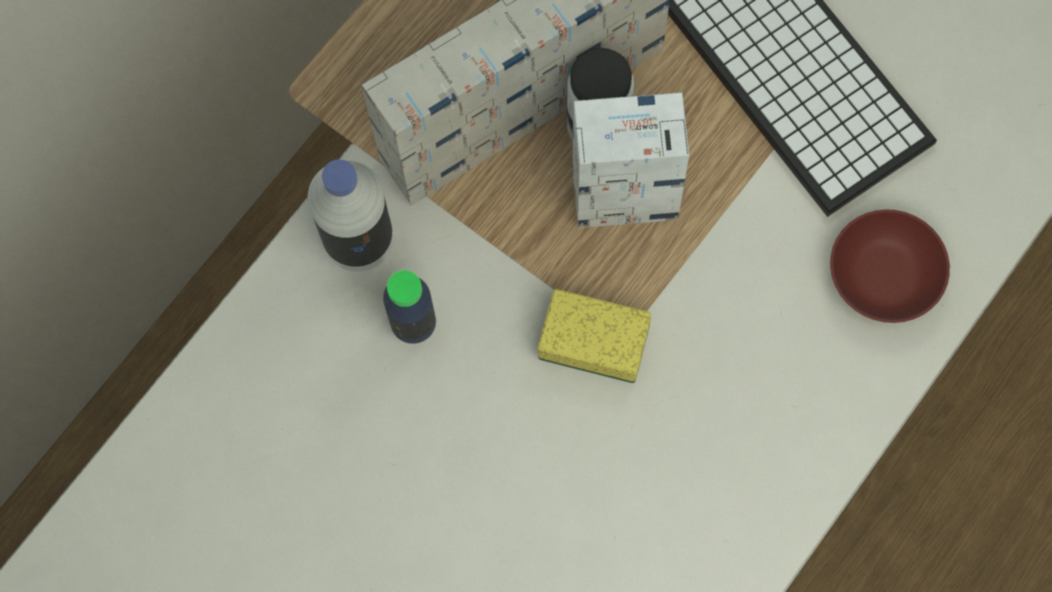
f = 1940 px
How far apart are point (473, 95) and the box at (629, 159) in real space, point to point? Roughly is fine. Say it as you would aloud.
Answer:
Fifteen centimetres
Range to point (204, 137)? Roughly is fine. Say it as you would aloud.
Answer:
Two hundred fifty centimetres
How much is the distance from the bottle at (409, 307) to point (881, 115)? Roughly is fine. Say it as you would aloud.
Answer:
Fifty centimetres
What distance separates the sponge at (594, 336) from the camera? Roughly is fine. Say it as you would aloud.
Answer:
One hundred seventy-seven centimetres
